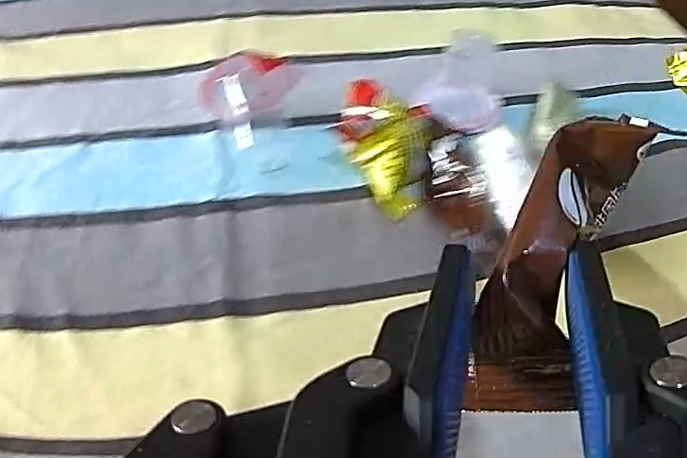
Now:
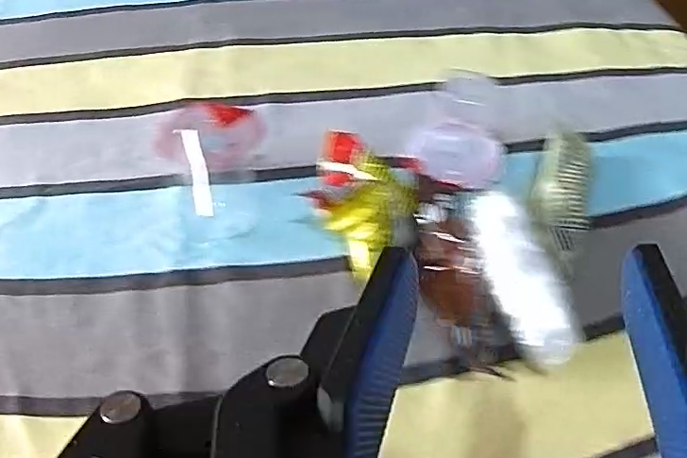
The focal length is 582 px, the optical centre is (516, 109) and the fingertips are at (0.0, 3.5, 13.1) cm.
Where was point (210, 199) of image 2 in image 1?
[246, 140]
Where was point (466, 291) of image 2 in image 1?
[475, 209]
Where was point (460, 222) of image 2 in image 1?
[467, 154]
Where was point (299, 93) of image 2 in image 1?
[319, 55]
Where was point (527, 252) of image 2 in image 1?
[526, 178]
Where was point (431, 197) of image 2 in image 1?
[441, 137]
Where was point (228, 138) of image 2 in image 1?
[262, 87]
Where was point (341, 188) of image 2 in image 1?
[364, 125]
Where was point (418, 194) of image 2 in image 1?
[430, 133]
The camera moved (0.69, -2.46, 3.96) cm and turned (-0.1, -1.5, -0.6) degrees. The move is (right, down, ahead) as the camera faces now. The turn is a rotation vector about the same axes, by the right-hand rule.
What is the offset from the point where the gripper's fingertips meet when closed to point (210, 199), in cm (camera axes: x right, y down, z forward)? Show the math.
In image 1: (246, 140)
Lens distortion: too large to triangulate
Estimated depth: about 22.1 cm
Right of the camera: about -13.0 cm
Down from the camera: about 3.8 cm
From the fingertips = (right, down, depth) - fingertips = (-13.0, 3.8, 22.1) - (0.0, 3.5, 13.1) = (-13.0, 0.3, 9.0) cm
Between the fingers? no
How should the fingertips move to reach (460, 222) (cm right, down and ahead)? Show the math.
In image 1: (467, 154)
Lens distortion: small
Corrected for the turn = (467, 154) rotated by (0.1, 1.5, 0.6) degrees = (482, 152)
Parallax in y = 152 - 222 = -70 px
Pixels from centre = 152 - 109 = 43 px
Depth = (focal length * move down - pixels from centre * move ahead) / parallax = (582 * (-2.46) - 43 * 3.96) / (-70) = (-1431.72 - 170.28) / (-70) = -1602 / (-70) = 22.9 cm
Right of the camera = (x - centre x) * depth / focal length = (460 - 516) * 22.9 / 582 = -2.2 cm
Down from the camera = (y - centre y) * depth / focal length = (222 - 109) * 22.9 / 582 = 4.4 cm
From the fingertips = (right, down, depth) - fingertips = (-2.2, 4.4, 22.9) - (0.0, 3.5, 13.1) = (-2.2, 0.9, 9.8) cm
Between the fingers? no
